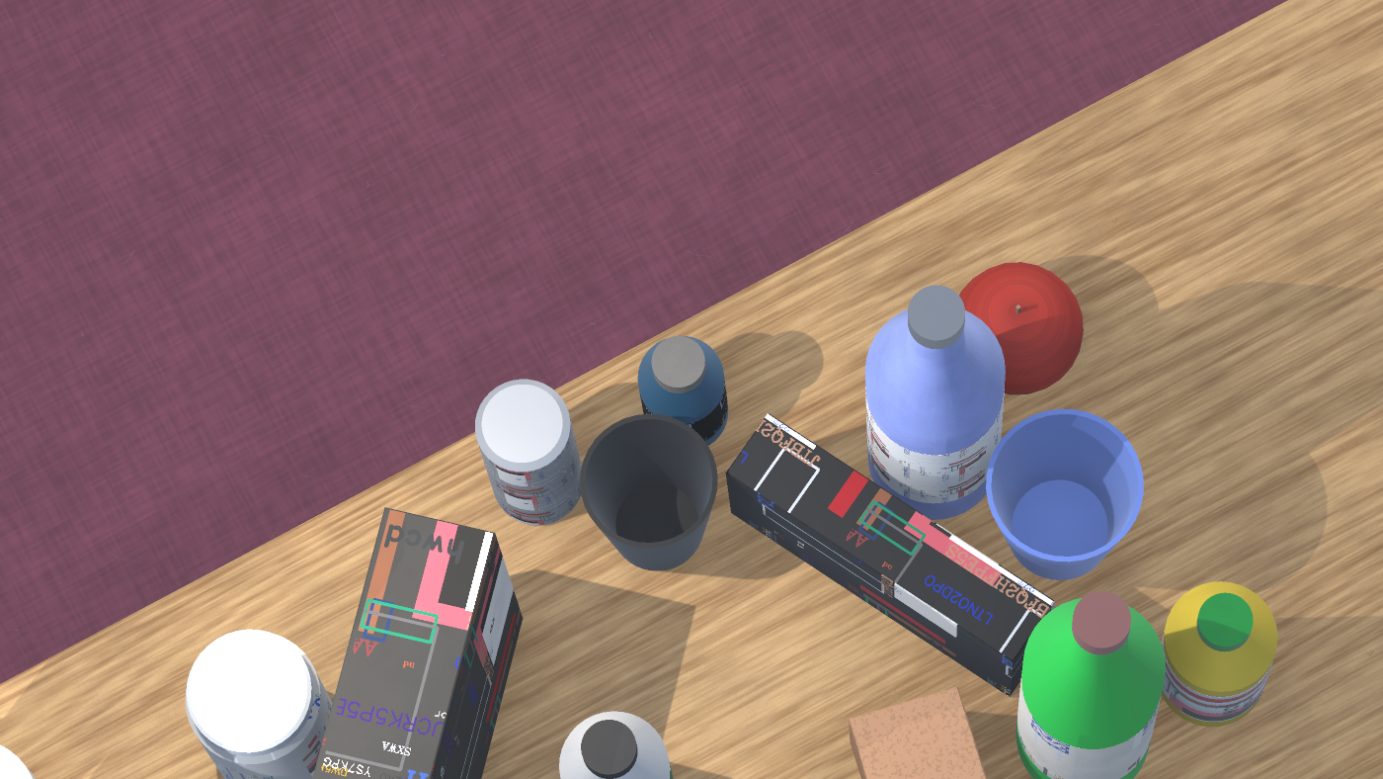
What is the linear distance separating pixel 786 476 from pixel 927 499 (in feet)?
0.302

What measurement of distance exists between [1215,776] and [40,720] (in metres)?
0.671

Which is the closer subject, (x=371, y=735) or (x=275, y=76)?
(x=371, y=735)

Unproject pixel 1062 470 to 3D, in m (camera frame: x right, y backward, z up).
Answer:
(0.212, -2.991, -0.046)

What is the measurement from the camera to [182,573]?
146.79 inches

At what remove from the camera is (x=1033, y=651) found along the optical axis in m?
2.782

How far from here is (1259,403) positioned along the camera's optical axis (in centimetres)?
301.6

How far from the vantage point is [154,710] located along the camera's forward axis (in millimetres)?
2995

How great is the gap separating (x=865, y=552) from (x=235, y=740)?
0.364m

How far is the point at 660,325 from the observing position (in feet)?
12.343

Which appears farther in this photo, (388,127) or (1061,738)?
(388,127)

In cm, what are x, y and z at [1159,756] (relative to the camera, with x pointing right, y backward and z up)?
(26.5, -296.5, -20.8)

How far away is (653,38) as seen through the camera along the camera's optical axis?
150.36 inches

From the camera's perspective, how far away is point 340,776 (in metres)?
2.765

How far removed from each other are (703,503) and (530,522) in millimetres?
106

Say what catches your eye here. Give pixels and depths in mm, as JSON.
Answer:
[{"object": "cup", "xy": [650, 488], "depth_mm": 3013}]

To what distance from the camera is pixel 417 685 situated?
277.6 cm

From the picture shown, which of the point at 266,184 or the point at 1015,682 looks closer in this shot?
the point at 1015,682
